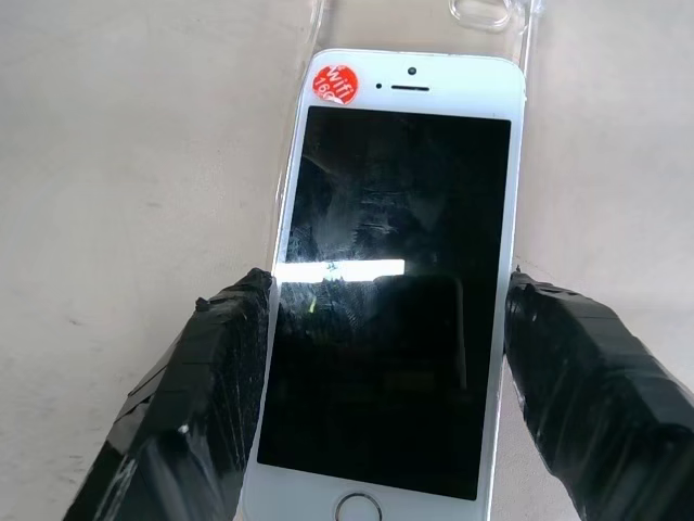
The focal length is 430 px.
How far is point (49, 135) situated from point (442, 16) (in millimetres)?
112

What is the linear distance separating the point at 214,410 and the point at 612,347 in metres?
0.060

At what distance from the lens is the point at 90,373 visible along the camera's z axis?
110mm

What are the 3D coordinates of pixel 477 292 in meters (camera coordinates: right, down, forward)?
(0.030, 0.007, 0.095)

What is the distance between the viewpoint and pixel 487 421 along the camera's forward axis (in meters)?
0.091

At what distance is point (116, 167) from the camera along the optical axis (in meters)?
0.112

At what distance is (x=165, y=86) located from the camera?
11.2 cm

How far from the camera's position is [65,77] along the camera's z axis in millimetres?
116

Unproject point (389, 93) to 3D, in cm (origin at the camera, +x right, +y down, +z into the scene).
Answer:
(1.2, -4.0, 10.3)

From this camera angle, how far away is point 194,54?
0.112 m

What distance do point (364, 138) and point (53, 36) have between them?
9.3 cm

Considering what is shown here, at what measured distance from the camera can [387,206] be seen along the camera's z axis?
0.330ft

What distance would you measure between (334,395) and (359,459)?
0.014m

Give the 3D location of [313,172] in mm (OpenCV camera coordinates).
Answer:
(-7, -21, 104)

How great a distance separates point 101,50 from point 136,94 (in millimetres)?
17

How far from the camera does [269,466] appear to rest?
0.312 feet

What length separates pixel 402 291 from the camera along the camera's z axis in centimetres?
9.7

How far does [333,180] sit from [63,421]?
0.303 ft
